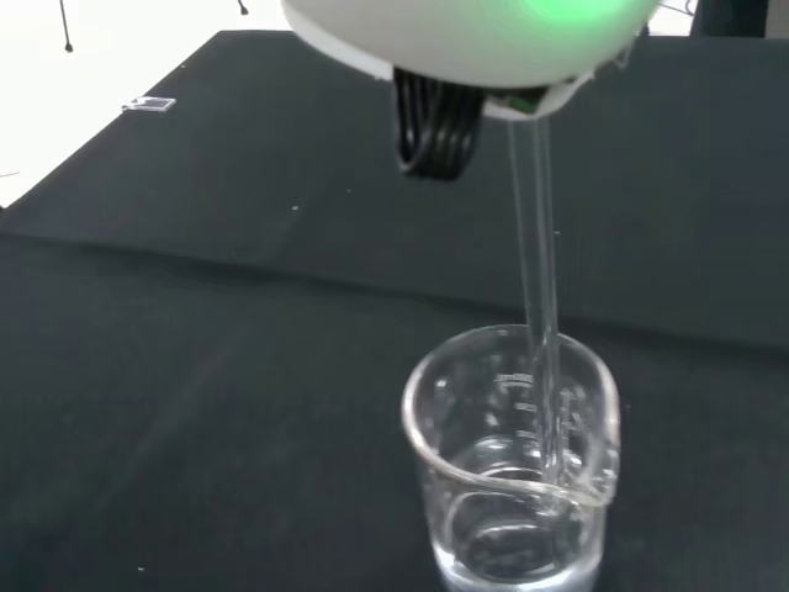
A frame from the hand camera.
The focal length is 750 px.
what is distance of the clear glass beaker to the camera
Approximately 11.3 inches

